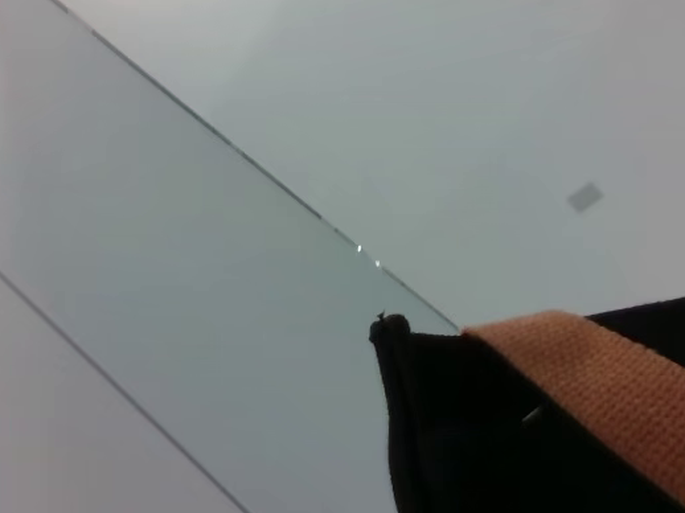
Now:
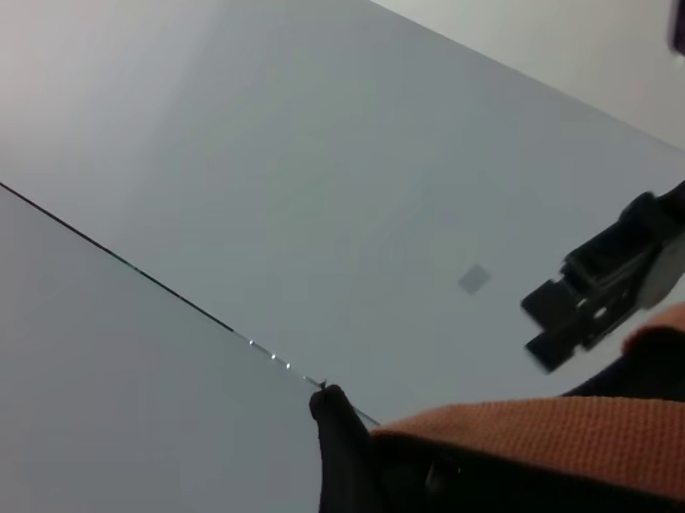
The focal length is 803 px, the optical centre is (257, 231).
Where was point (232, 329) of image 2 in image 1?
[320, 216]
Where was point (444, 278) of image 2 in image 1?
[551, 193]
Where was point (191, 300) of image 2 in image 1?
[285, 185]
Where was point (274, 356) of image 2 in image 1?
[360, 248]
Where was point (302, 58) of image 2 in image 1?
out of view
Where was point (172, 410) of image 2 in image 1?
[262, 284]
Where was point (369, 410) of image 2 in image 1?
[449, 314]
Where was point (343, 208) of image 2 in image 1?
[456, 109]
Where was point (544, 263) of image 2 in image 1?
[659, 190]
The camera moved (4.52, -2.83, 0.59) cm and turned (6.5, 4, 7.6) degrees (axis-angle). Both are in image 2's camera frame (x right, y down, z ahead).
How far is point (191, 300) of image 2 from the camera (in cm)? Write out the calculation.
In image 1: (285, 185)
Lens distortion: small
Without the rotation = (285, 185) rotated by (-6.5, -4, -7.6) degrees = (229, 276)
Shift in x = 229 - 191 = 38 px
Pixels from centre = 229 - 257 = -28 px
Depth = (focal length × move right - pixels from centre × move ahead) / shift = (803 × 4.52 - (-28) × 0.59) / 38 = (3629.56 - (-16.52)) / 38 = 3646.08 / 38 = 95.9 cm
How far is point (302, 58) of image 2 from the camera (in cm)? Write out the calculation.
In image 1: out of view, so can't triangulate
Depth by eye ≈ 86.8 cm
